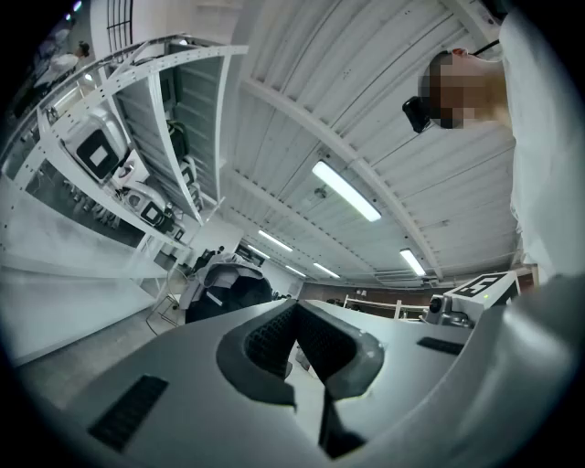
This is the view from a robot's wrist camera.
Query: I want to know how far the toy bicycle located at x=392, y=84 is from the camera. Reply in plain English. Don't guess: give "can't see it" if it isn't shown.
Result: can't see it
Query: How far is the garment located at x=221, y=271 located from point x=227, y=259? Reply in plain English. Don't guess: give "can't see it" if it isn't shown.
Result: The segment joining the garment located at x=221, y=271 and point x=227, y=259 has a length of 0.05 metres.
